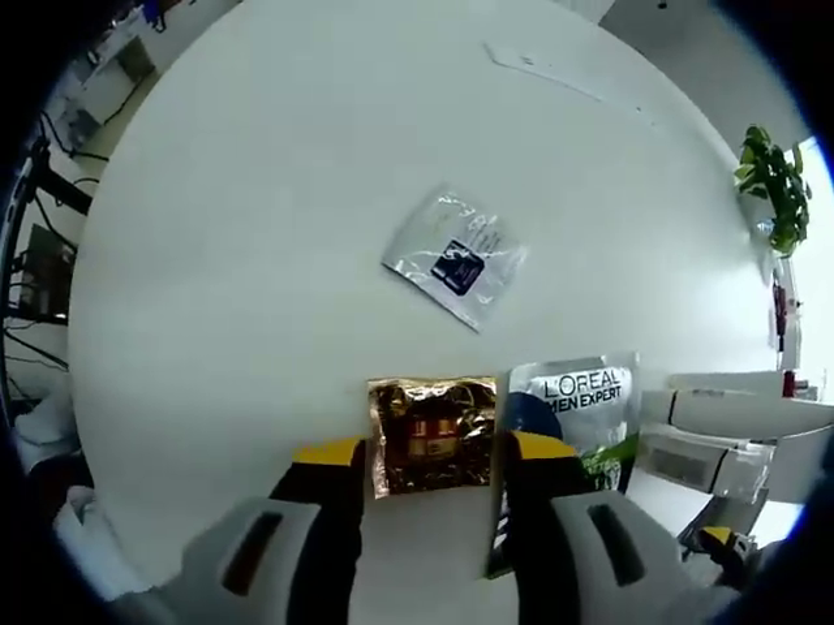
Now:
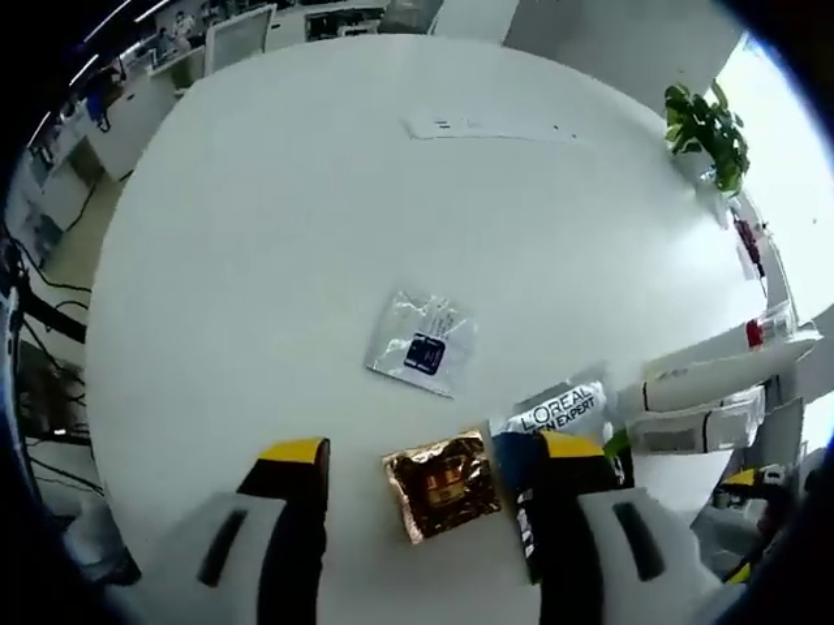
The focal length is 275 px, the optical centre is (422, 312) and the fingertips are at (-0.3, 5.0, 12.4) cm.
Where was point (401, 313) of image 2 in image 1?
[443, 211]
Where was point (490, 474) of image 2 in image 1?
[492, 439]
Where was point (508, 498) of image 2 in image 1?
[499, 474]
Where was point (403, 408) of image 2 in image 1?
[417, 324]
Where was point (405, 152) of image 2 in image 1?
[481, 71]
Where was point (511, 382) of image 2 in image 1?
[542, 337]
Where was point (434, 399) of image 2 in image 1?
[455, 324]
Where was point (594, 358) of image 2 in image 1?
[627, 347]
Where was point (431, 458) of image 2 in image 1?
[430, 398]
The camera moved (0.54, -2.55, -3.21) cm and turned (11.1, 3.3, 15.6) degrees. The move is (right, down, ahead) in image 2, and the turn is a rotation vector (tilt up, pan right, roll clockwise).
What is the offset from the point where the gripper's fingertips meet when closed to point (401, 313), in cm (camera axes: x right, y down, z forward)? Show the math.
In image 1: (443, 211)
Lens distortion: too large to triangulate
Depth ≈ 18.4 cm
Right of the camera = (x - centre x) · depth / focal length = (401 - 422) · 18.4 / 275 = -1.4 cm
Down from the camera = (y - centre y) · depth / focal length = (313 - 312) · 18.4 / 275 = 0.1 cm
From the fingertips = (right, down, depth) - fingertips = (-1.4, 0.1, 18.4) - (-0.3, 5.0, 12.4) = (-1.1, -4.9, 6.0) cm
Would the fingertips close on that exact spot? no
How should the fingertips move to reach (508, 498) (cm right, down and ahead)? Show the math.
In image 1: (499, 474)
Lens distortion: significant, but it mostly cancels in the depth
Corrected for the turn = (499, 474) rotated by (-11.1, -3.3, -15.6) degrees = (545, 521)
Shift in x = 545 - 508 = 37 px
Pixels from centre = 545 - 422 = 123 px
Depth = (focal length · move right - pixels from centre · move ahead) / shift = (275 · 0.54 - 123 · (-3.21)) / 37 = (148.5 - (-394.83)) / 37 = 543.33 / 37 = 14.7 cm
Right of the camera ≈ 5.8 cm
Down from the camera ≈ 12.5 cm
From the fingertips = (right, down, depth) - fingertips = (5.8, 12.5, 14.7) - (-0.3, 5.0, 12.4) = (6.1, 7.5, 2.3) cm
Would the fingertips close on that exact spot? no
